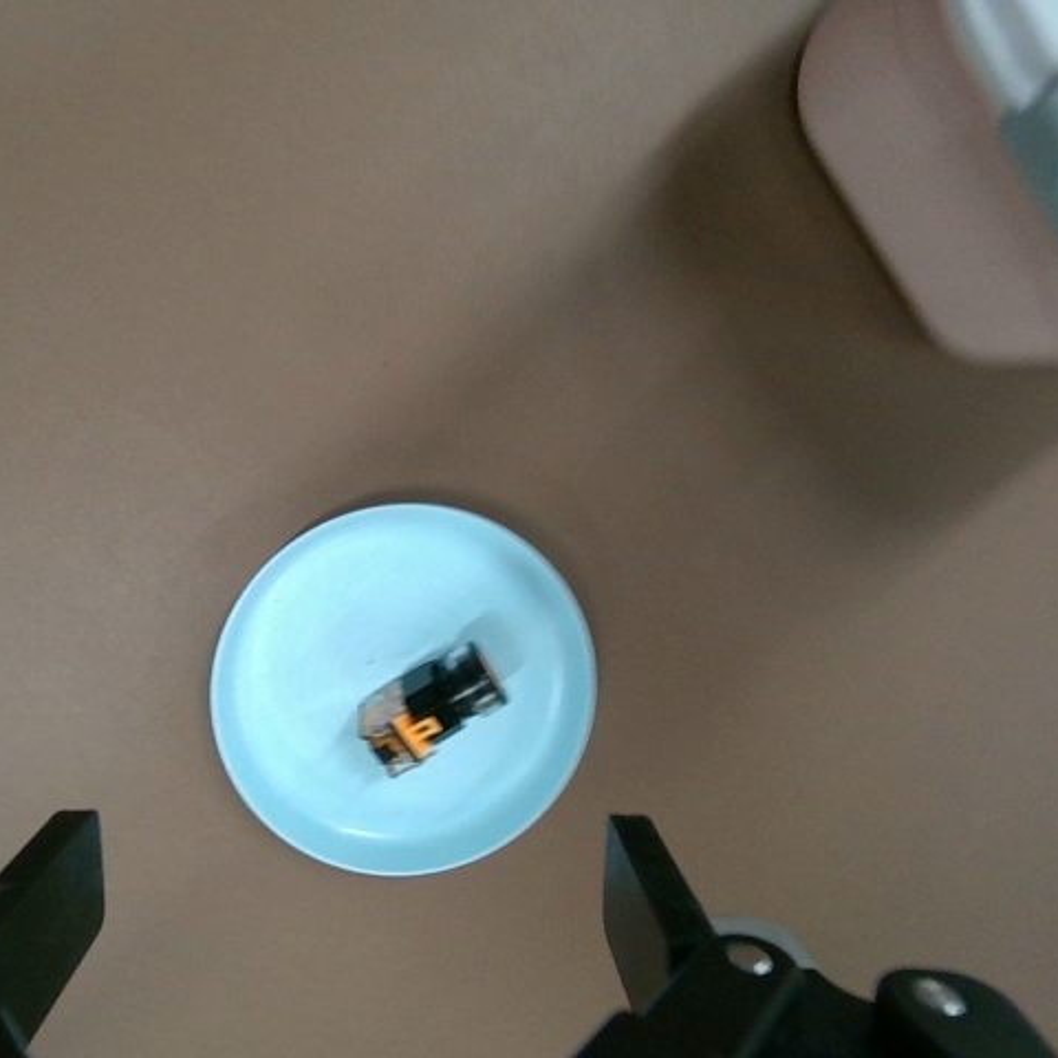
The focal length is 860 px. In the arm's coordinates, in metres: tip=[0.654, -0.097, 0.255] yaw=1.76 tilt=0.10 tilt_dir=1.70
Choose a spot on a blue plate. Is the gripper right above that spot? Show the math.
Blue plate: at (384, 585)
Going straight down, the gripper lands at: (337, 619)
Offset right in the image: about 0.023 m
Offset up in the image: about 0.016 m
Image right, in the arm's axes = (cos(yaw), sin(yaw)) = (cos(1.76), sin(1.76)) = (-0.188, 0.982)
Image up, in the arm's axes = (-sin(yaw), cos(yaw)) = (-0.982, -0.188)
Move = offset right * image right + offset up * image up = 0.023 * (-0.188, 0.982) + 0.016 * (-0.982, -0.188) = (-0.020, 0.020) m
Target = tip + move = (0.654, -0.097) + (-0.020, 0.020) = (0.634, -0.077) m
Distance to move = sqrt((-0.020)^2 + 0.020^2) = 0.028 m
Lined up (within 0.02 m)? 0.028 >= 0.02, so no
